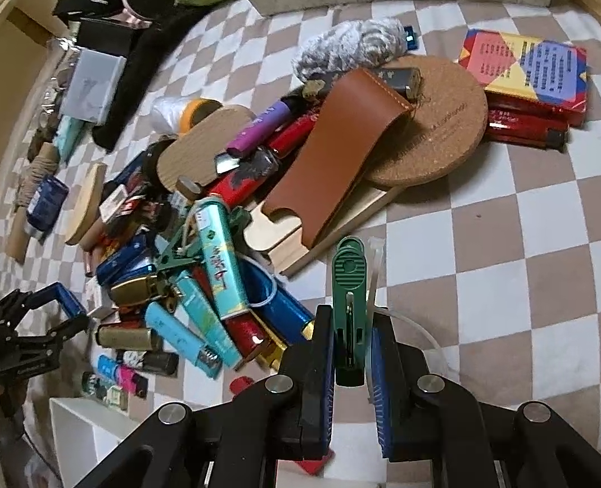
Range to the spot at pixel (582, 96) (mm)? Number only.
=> 138
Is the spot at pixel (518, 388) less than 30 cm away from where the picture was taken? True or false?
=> True
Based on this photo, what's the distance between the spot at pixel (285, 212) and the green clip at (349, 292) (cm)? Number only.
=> 11.6
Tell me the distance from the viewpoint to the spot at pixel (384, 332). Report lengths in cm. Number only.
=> 10.1
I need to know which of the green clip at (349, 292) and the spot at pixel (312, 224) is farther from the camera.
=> spot at pixel (312, 224)
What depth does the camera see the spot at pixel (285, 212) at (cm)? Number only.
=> 22.1
